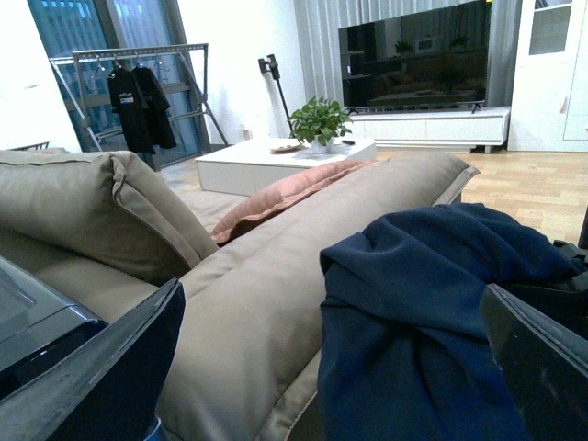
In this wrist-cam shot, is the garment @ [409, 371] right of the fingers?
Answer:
Yes.
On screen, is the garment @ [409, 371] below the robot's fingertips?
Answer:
Yes.
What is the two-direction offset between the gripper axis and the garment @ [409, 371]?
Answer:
Right: 7.1 centimetres; down: 14.8 centimetres.
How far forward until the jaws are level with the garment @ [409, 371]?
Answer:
~9.0 centimetres.
